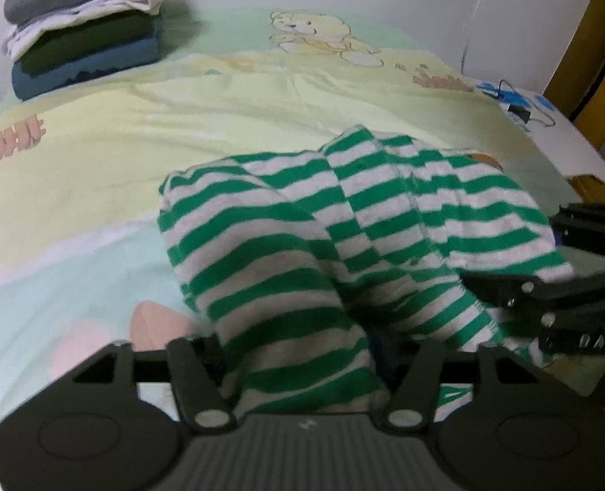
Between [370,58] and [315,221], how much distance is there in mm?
412

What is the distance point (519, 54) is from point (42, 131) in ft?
4.23

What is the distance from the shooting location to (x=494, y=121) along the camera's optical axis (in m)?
0.40

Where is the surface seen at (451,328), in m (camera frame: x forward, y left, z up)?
(0.144, -0.072, -0.040)

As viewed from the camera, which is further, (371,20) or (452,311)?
(371,20)

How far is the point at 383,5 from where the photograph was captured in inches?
23.44

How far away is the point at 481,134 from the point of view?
36.4cm

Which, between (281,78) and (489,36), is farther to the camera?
(489,36)

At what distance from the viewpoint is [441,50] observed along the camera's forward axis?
0.74m

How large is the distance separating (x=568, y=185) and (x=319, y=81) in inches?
14.68

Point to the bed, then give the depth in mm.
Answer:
[80, 161], 249 mm

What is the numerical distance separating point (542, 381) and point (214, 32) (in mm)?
590

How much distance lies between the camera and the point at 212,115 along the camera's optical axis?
0.30 meters

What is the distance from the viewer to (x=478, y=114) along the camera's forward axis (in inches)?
15.64

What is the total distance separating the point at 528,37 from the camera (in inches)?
29.32

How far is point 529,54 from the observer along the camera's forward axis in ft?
2.67

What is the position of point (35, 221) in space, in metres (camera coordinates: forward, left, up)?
(0.207, 0.224, 0.019)

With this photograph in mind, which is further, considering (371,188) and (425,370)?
(371,188)
